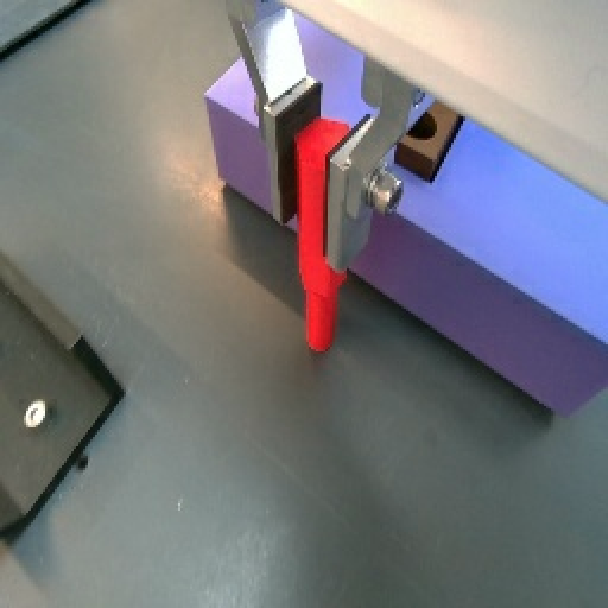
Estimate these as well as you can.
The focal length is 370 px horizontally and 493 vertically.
Taking pixel (461, 84) as the reference, pixel (499, 229) is farther away by 10.6 cm.
From the look of it, pixel (70, 191) is 25.4 cm from the camera.
The Euclidean distance from pixel (169, 255) to pixel (461, 84) measures 19.9 cm.
Pixel (469, 357) sits 20.5 cm from the camera.
Relative to the camera, pixel (328, 407) sits at a depth of 19.3 cm.
Pixel (70, 191) and pixel (328, 407) sit about 20.9 cm from each other.
The camera is separated from pixel (169, 255) by 23.2 cm.
